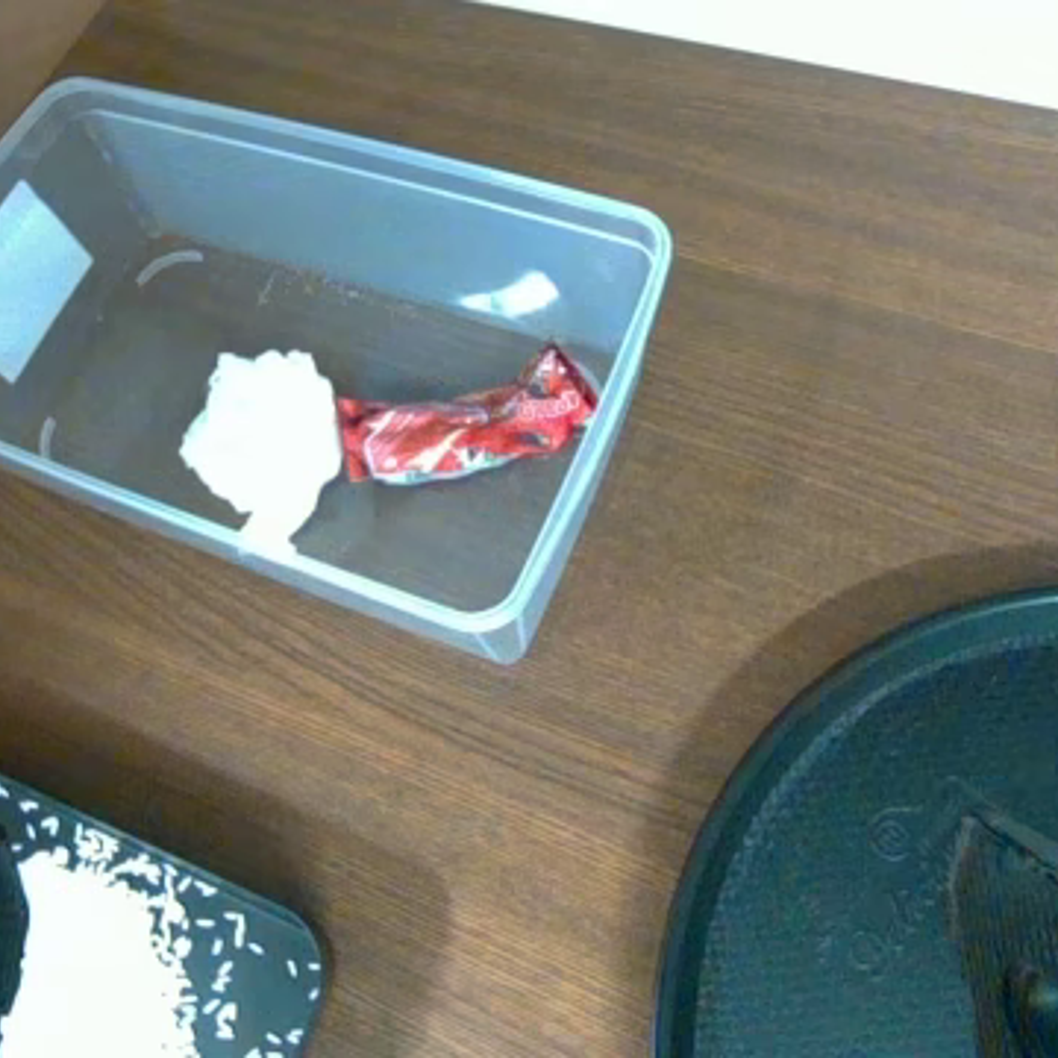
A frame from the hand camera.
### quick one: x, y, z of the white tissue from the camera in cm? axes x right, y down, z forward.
-10.9, -3.8, 44.4

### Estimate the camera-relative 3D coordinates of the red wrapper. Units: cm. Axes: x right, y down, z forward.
-2.1, -4.2, 43.0

